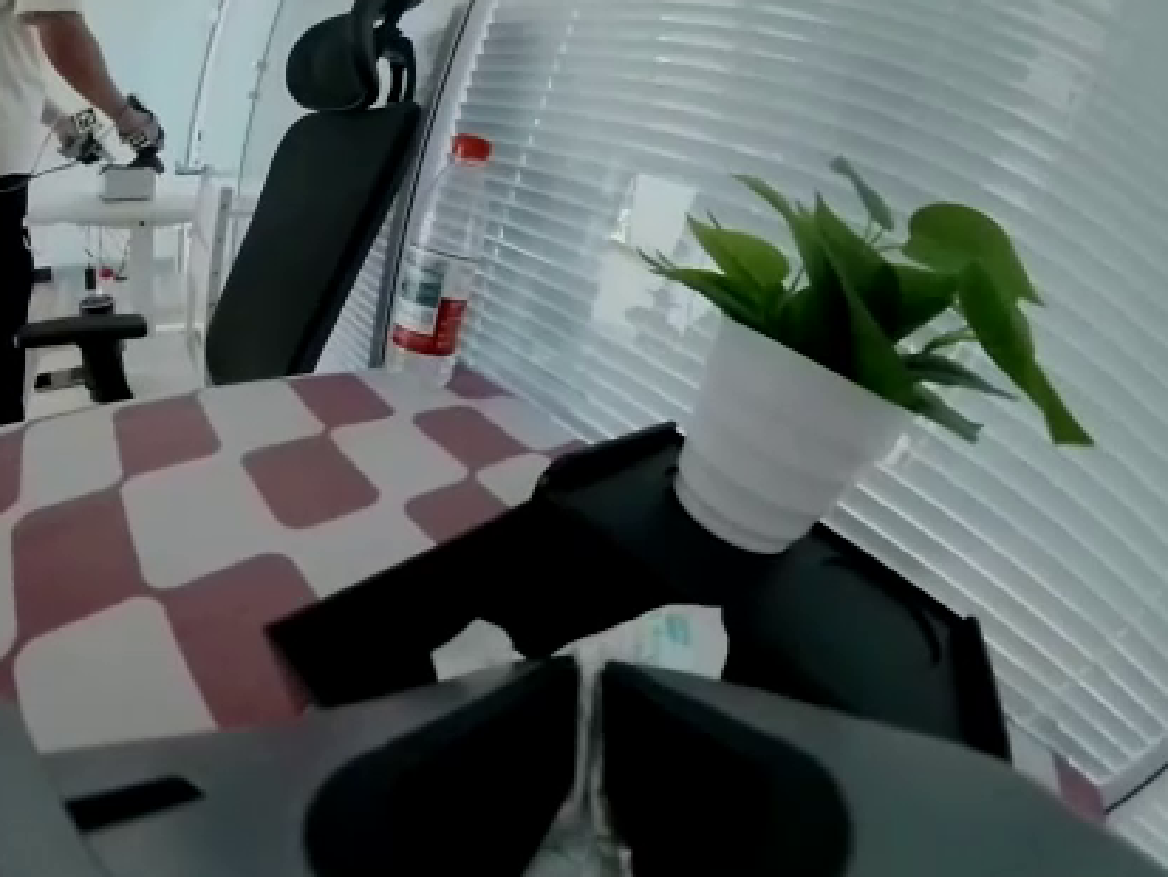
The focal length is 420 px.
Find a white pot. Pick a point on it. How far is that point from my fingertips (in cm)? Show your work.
Where the fingertips would meet: pixel (574, 659), depth ≈ 10.7 cm
White pot: pixel (784, 434), depth ≈ 17.4 cm
Ahead = object depth - fingertip depth = 17.4 - 10.7 = 6.7 cm
Right of the fingertips ≈ 8.5 cm
Down from the fingertips ≈ -6.4 cm
Distance = sqrt(ahead^2 + right^2 + down^2) = sqrt(6.7^2 + 8.5^2 + (-6.4)^2) = 12.6 cm
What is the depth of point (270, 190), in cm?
53.0
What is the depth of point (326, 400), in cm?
32.2
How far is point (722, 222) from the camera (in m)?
0.348
